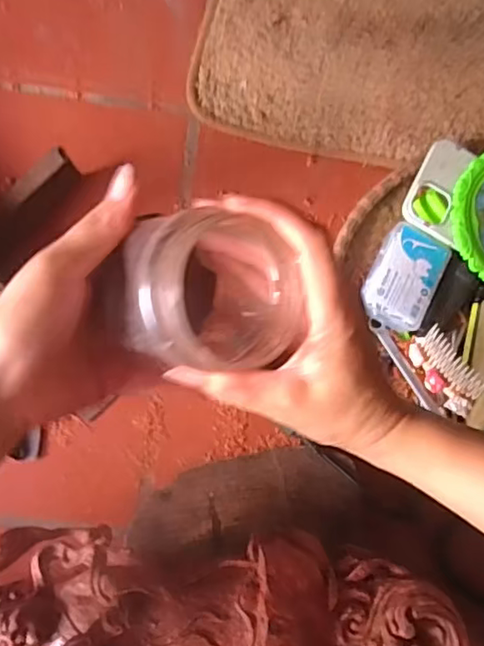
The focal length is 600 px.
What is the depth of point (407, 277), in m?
0.526
